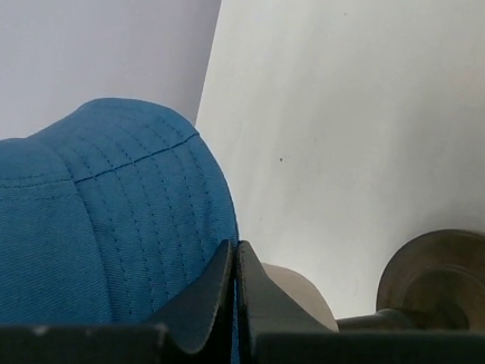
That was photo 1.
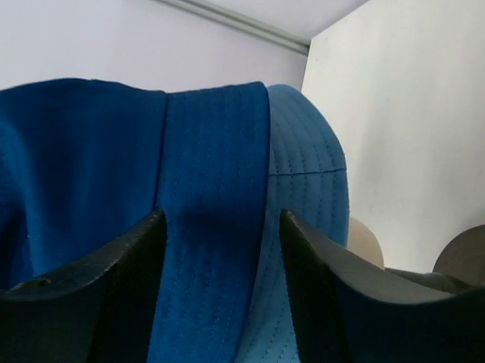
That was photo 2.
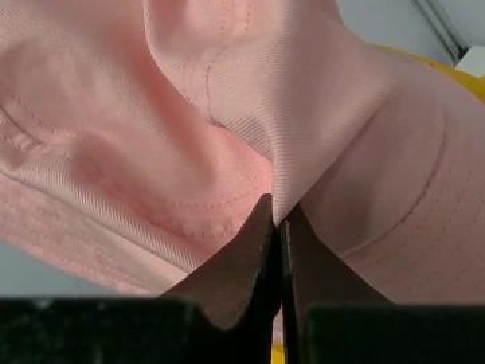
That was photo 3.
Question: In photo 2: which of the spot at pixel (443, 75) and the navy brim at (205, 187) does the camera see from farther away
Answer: spot at pixel (443, 75)

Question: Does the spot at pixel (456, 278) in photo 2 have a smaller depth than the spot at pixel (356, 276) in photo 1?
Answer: Yes

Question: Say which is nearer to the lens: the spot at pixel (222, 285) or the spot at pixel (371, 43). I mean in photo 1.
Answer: spot at pixel (222, 285)

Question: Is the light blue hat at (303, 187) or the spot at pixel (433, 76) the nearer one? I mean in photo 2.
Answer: light blue hat at (303, 187)

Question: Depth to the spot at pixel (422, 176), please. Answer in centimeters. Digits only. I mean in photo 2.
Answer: 51.1

